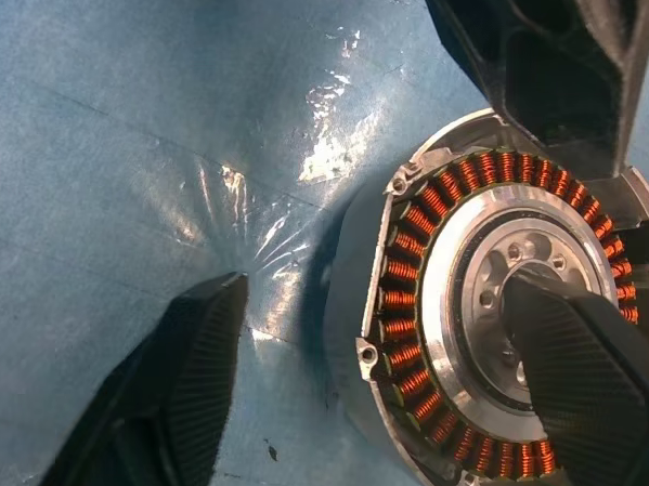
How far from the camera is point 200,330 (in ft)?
0.233

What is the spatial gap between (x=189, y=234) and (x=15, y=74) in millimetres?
57

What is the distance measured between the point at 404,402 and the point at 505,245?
4.4 centimetres

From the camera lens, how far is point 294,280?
12.2 centimetres

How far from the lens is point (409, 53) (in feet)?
0.473

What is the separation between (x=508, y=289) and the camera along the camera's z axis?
98 mm

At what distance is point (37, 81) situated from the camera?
10.5cm

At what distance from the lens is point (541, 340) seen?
3.33 inches

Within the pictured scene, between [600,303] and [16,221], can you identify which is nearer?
[600,303]

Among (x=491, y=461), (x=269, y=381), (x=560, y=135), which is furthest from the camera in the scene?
(x=269, y=381)

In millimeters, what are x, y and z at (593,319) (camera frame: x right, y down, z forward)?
(45, 13, 70)

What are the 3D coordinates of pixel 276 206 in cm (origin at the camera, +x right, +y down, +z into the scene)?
(-1.3, -1.0, 12.2)

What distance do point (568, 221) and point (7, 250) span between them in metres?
0.139

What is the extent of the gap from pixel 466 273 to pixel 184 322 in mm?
63

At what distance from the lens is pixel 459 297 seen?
98 mm

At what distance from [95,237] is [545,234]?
0.112 metres

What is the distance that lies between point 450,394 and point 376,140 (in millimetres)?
80

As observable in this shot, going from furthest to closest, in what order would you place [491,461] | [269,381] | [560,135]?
[269,381], [491,461], [560,135]

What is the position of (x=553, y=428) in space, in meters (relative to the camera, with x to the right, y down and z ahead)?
(0.043, 0.035, 0.079)

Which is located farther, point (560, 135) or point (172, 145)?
point (172, 145)

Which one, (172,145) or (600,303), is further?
(172,145)

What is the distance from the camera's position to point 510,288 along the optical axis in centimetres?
9.7

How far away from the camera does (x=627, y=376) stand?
0.061 metres
